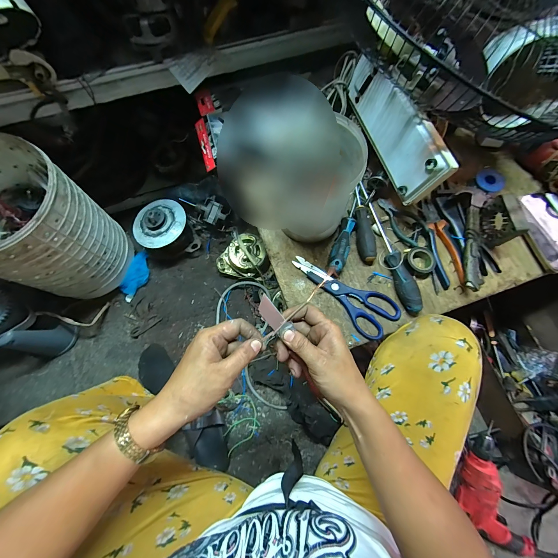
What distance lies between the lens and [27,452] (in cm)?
26.8

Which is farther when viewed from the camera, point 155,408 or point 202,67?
point 202,67

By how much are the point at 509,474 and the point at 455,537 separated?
0.63 metres

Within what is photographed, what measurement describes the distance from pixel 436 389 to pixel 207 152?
0.60 metres

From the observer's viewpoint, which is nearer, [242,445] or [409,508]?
[409,508]

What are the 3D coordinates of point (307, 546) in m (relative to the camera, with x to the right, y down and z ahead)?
(0.023, 0.217, 0.217)

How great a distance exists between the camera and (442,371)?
1.255ft

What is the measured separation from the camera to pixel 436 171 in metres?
0.41

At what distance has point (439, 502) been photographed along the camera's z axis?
0.28 meters

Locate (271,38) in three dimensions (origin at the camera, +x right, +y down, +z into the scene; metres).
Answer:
(-0.017, -0.508, 0.566)

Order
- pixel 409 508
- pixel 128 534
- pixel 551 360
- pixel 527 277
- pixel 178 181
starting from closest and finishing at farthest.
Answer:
pixel 409 508
pixel 128 534
pixel 527 277
pixel 551 360
pixel 178 181

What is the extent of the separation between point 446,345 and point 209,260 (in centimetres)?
66.0

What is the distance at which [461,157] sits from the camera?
23.29 inches

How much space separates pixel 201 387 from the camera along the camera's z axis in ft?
0.83

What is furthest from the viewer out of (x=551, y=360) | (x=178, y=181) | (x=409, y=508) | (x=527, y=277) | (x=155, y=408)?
(x=178, y=181)

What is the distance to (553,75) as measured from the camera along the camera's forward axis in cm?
43.9

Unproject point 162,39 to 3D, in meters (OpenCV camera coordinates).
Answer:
(-0.212, -0.436, 0.489)

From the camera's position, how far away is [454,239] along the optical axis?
0.52 meters

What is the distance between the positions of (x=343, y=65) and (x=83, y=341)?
0.94 metres

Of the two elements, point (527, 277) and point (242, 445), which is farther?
point (242, 445)

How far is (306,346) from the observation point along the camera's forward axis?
0.29 meters

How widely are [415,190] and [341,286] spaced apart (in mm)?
202

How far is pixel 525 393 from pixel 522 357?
8.8cm
